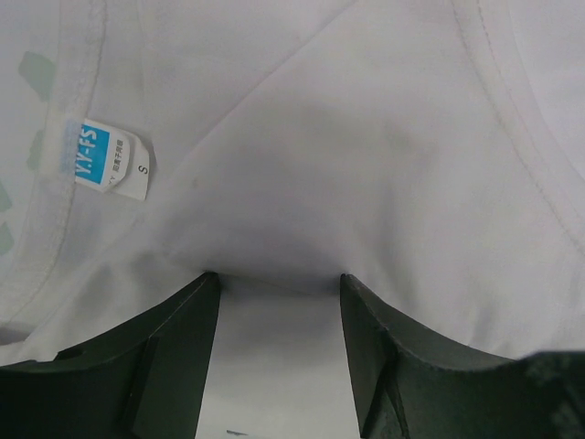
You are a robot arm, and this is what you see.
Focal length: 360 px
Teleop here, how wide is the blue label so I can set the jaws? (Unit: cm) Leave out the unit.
1.0
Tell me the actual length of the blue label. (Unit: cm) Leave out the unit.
2.0
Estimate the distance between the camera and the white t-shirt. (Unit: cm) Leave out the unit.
13.9
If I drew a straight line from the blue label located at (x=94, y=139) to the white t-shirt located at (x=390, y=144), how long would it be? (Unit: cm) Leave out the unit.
11.2
